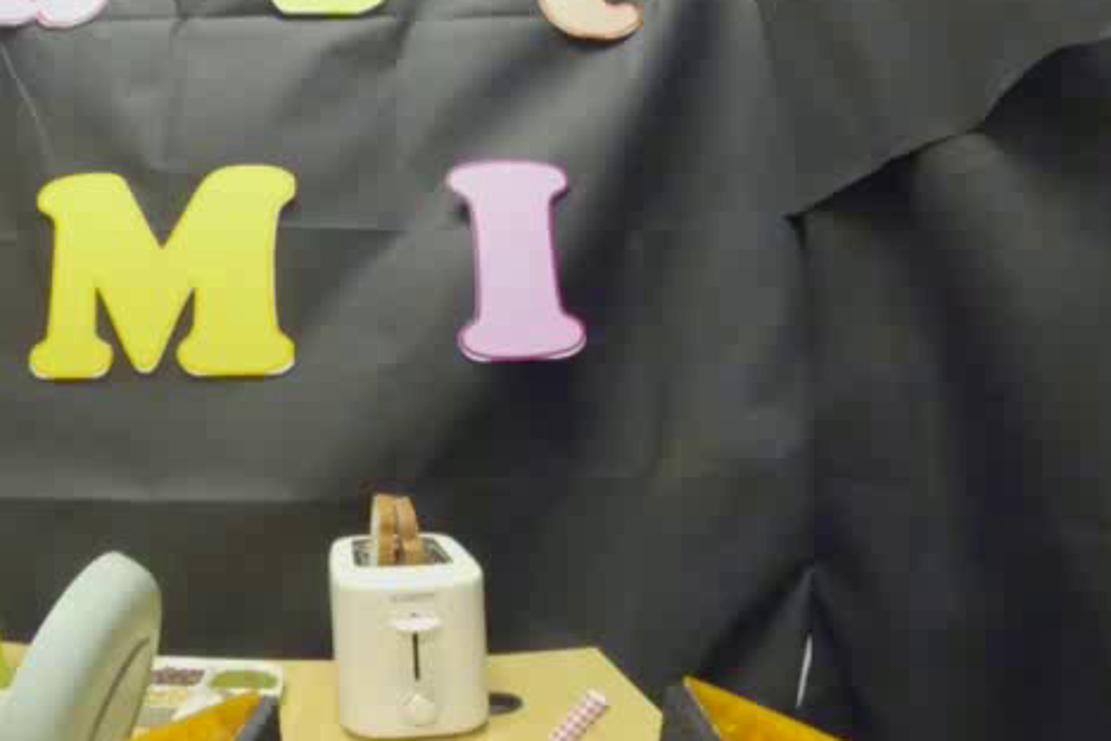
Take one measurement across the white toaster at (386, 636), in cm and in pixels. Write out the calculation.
Actual size ≈ 11.8 cm
Opposite edges: (334, 639), (483, 631)
Apparent size = √((483 - 334)² + (639 - 631)²) = 149 px
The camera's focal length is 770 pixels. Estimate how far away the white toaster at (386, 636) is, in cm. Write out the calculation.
Distance = focal length × actual size / apparent size = 770 × 11.8 / 149 = 61.0 cm
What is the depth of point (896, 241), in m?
0.790
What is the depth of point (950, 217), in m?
0.680
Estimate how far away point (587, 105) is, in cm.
104.3
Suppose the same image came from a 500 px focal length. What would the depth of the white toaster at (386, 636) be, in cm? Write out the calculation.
Distance = focal length × actual size / apparent size = 500 × 11.8 / 149 = 39.6 cm
